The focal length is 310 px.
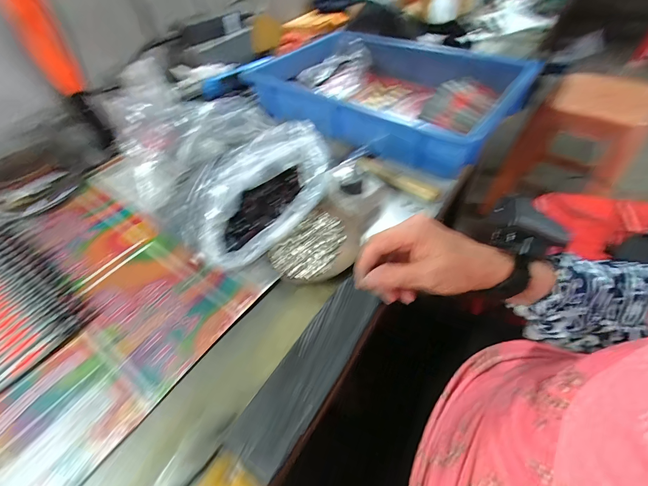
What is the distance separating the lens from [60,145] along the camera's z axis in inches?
19.97

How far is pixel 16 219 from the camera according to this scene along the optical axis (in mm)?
438

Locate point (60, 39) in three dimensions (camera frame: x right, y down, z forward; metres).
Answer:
(-0.379, -0.292, 0.438)

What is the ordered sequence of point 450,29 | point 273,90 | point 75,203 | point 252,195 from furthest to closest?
point 450,29 → point 273,90 → point 75,203 → point 252,195

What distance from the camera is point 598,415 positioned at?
18.5 centimetres

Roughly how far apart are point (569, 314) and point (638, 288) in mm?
63

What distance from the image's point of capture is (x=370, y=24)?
0.78 m

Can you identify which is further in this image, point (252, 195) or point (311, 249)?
point (252, 195)

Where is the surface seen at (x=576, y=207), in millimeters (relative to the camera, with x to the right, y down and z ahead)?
(470, -67, 568)

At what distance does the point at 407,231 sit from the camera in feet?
0.86

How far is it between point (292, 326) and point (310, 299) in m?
0.03

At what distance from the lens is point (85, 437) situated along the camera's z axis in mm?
252

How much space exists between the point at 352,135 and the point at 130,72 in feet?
1.35

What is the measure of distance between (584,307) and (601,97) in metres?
1.01

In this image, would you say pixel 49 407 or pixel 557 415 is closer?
pixel 557 415

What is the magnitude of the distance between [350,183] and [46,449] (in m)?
0.38

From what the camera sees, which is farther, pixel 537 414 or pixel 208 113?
pixel 208 113

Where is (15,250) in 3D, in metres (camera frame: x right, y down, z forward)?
(-0.397, 0.010, 0.392)

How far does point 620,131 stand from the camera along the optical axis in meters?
0.94

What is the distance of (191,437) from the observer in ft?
0.81

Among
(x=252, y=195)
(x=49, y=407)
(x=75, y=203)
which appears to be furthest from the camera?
(x=75, y=203)

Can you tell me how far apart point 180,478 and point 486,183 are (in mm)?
1453

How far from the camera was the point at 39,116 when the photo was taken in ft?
1.58
